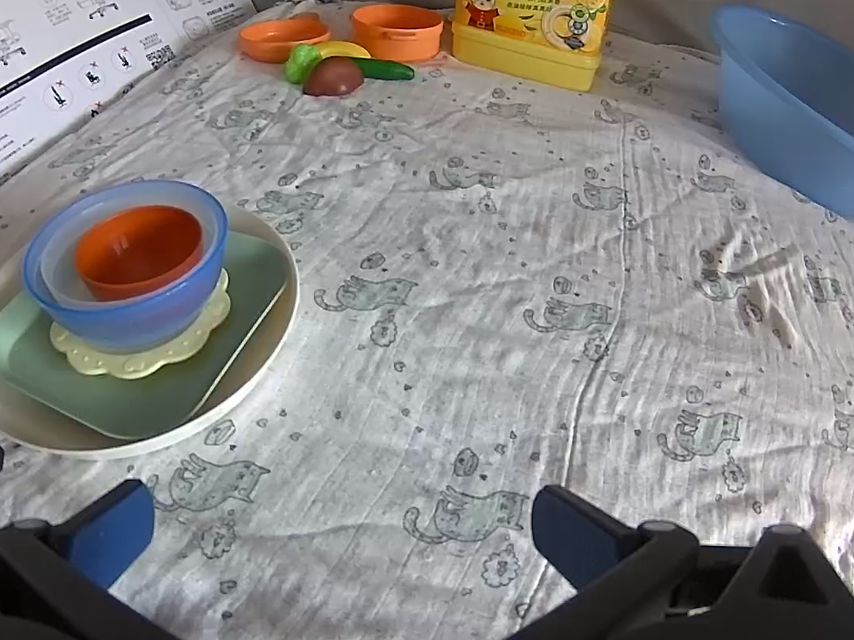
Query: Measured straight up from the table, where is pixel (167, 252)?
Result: It's 3 centimeters up.
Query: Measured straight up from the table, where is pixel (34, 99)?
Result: Its height is 2 centimeters.
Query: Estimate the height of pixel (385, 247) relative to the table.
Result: It's 0 centimeters up.
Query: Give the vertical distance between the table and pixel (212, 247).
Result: It's 5 centimeters up.
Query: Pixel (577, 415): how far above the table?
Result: It's 0 centimeters up.
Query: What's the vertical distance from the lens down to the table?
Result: It's 22 centimeters up.
